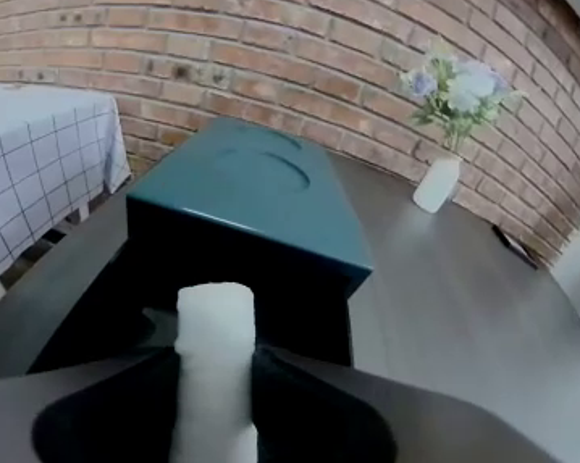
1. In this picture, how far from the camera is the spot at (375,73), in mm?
509 millimeters
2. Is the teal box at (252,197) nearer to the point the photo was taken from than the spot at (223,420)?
No
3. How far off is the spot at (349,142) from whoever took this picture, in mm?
602 millimeters
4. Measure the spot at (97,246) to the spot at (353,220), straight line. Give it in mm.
202 millimeters
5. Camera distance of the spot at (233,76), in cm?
50.2 centimeters
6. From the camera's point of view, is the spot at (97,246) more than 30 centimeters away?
No
